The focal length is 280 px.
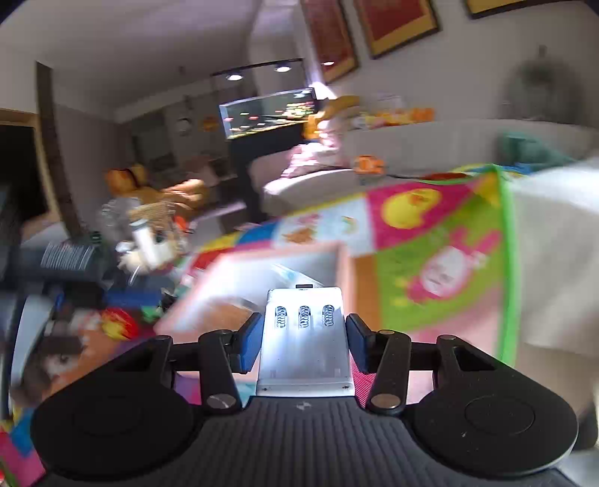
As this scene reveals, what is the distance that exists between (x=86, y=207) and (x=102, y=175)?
2.699ft

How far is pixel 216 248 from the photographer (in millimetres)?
604

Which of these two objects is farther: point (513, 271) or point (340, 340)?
point (513, 271)

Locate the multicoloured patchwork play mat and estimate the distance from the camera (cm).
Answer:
(430, 239), 37.5 cm

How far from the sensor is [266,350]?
0.112 meters

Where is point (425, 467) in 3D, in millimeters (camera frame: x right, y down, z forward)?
(22, 39, 36)

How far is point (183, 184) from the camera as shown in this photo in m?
2.473

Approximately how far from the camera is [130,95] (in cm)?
361.4

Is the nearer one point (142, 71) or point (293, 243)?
point (293, 243)

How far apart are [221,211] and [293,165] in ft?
5.639

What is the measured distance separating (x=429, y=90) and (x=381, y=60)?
0.485 m

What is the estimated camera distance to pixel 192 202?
2.206m

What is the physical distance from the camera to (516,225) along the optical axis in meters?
0.241

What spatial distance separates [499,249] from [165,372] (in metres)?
0.294

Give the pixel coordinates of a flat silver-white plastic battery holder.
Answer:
(304,336)

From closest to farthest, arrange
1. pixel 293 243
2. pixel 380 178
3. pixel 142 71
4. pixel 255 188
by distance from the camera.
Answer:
pixel 293 243 → pixel 380 178 → pixel 255 188 → pixel 142 71

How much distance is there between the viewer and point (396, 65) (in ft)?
4.407

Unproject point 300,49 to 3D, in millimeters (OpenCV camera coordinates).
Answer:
(-36, -2187, 2418)

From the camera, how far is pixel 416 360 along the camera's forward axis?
8.3cm
